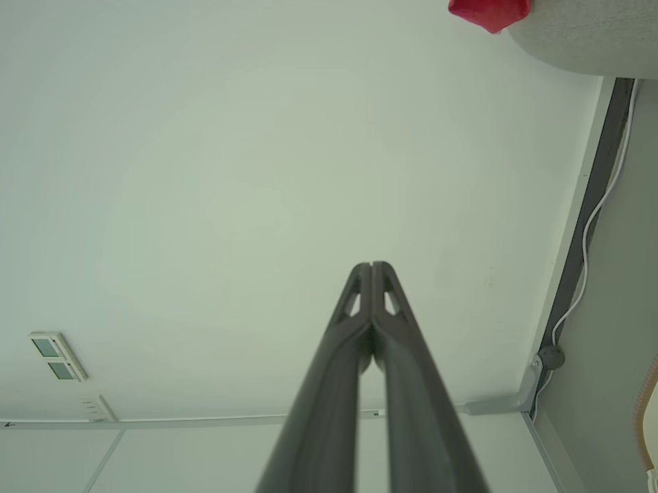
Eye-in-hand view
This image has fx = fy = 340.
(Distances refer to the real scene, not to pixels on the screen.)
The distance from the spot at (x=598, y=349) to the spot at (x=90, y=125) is 94.8 centimetres.
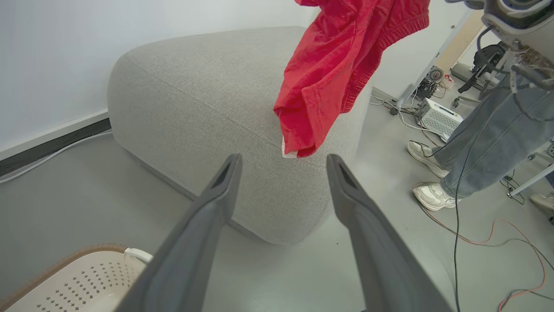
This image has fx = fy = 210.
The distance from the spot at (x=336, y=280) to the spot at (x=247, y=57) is 54.3 centimetres.
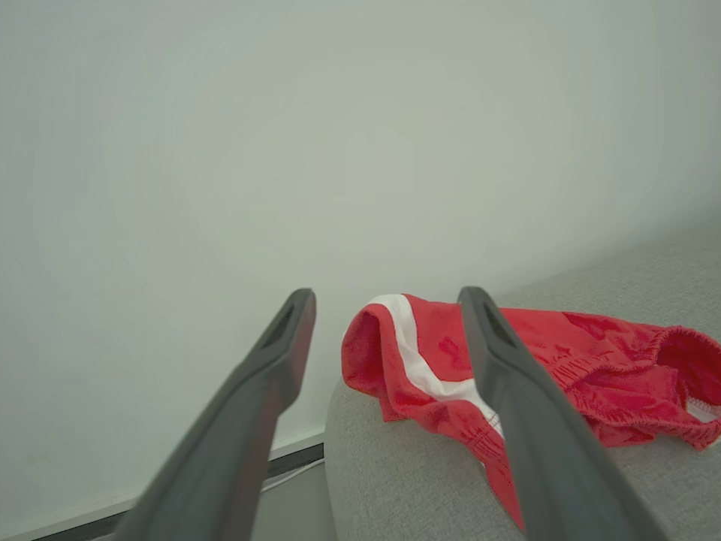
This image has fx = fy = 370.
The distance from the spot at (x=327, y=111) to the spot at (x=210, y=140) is 11.4 centimetres.
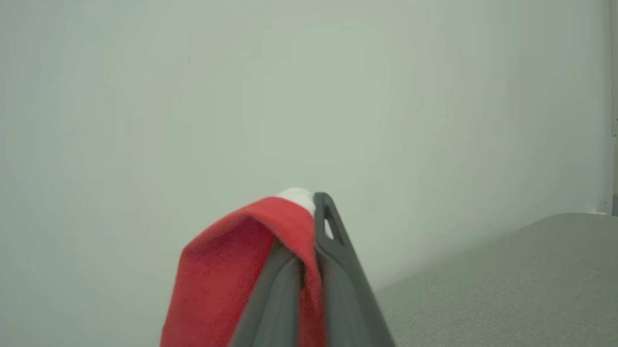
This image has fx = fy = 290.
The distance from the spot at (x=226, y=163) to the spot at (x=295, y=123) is 11.0 centimetres.
